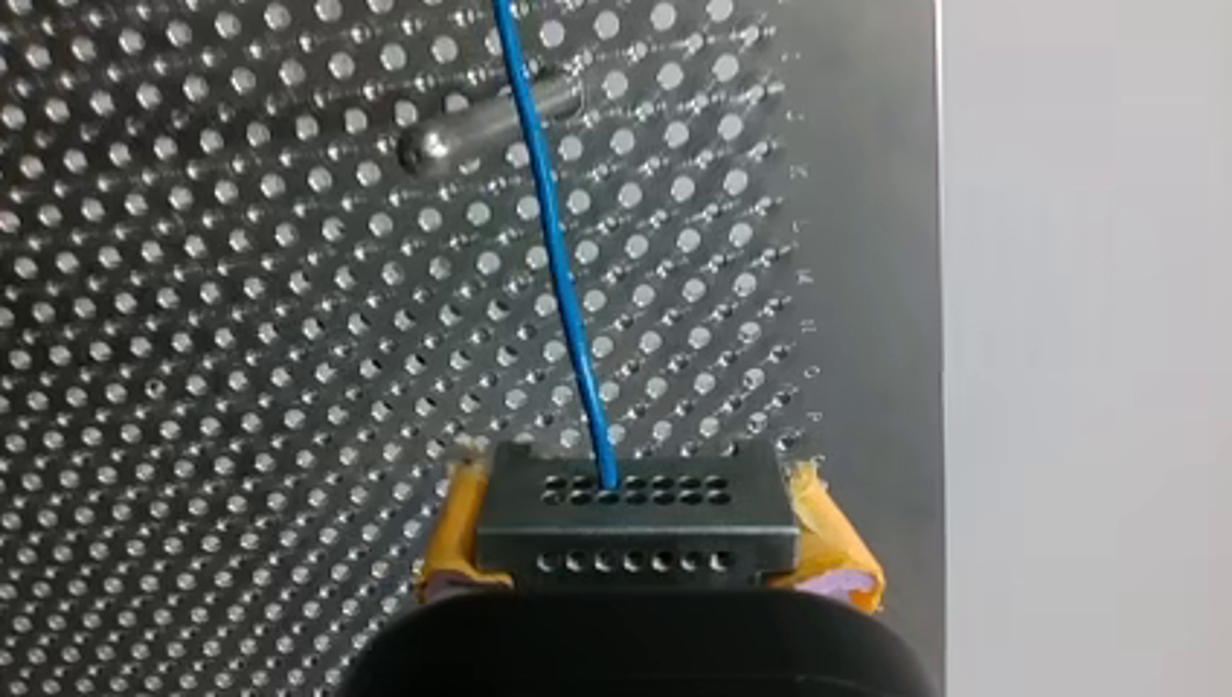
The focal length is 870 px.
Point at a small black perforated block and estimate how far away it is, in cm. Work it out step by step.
Pixel: (695, 530)
Opposite edges: (480, 517), (791, 513)
Span in pixels = sqrt((791 - 480)**2 + (517 - 513)**2) = 311 px
Physical span ~ 4.0 cm
Depth = focal length * physical span / span in pixels = 870 * 4.0 / 311 = 11.2 cm
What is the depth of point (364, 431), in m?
0.39
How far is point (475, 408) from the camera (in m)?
0.37
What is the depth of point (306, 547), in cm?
41.0
